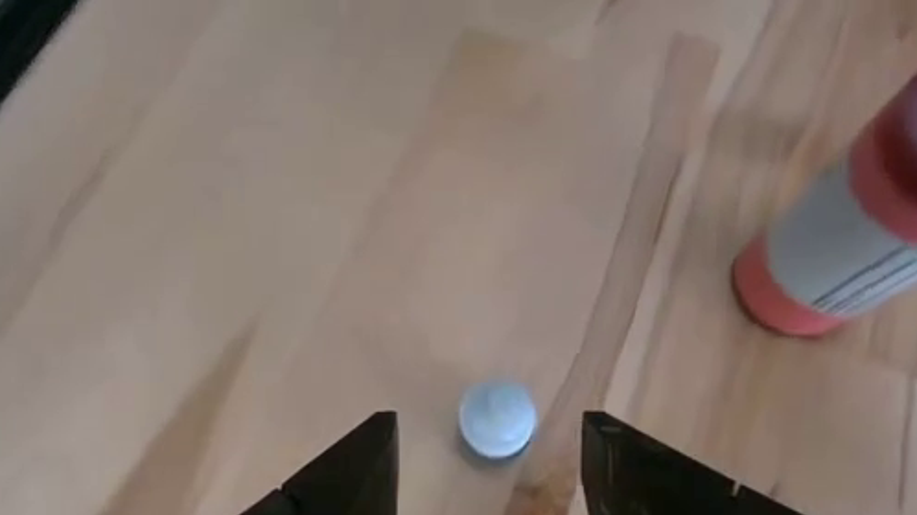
What's the gripper-frame vertical offset between the gripper's line and the small bottle at (914, 203)? Tell me briefly.
=> About 3.9cm up.
How far apart sideways are the gripper tips and the small bottle at (914, 203), and in what direction? Tell me briefly.
=> 8.0cm right.
How far ahead along the tool axis is the small bottle at (914, 203) from the TCP? Answer in a sentence.
=> The small bottle at (914, 203) is 1.8cm ahead.
